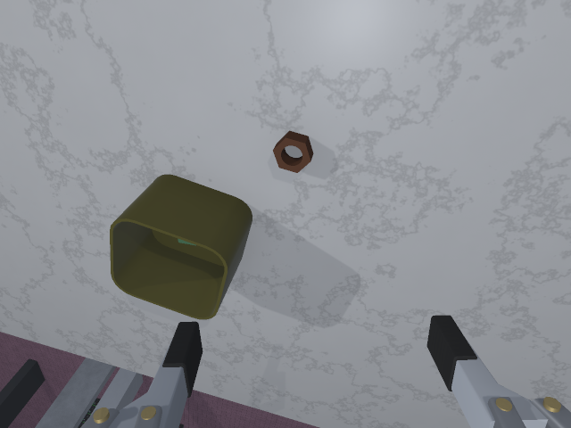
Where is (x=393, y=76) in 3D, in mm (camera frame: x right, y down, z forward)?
(89, -113, 308)

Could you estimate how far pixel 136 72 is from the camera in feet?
1.162

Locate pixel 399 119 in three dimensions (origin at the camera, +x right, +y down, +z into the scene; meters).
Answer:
(0.099, -0.082, 0.328)

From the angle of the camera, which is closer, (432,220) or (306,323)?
(432,220)

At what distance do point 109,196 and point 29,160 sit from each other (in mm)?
100

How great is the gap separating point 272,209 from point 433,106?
0.615 feet

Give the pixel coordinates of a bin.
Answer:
[175,263]

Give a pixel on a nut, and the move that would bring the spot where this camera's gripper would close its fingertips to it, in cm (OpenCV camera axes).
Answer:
(288,160), offset (-1.0, -10.4, 19.8)

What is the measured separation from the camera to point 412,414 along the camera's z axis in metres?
0.577

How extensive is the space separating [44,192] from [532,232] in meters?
0.550

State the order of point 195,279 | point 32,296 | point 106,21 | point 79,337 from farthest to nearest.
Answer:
point 79,337 > point 32,296 > point 195,279 > point 106,21

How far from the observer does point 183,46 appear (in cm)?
33.1

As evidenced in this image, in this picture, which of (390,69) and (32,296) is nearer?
(390,69)

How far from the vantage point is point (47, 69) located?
37.2 centimetres

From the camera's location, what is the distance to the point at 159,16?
321 millimetres

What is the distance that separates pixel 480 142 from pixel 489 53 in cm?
7.3

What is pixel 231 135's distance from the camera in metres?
0.370

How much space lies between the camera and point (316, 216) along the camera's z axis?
404mm

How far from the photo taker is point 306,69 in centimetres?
32.0
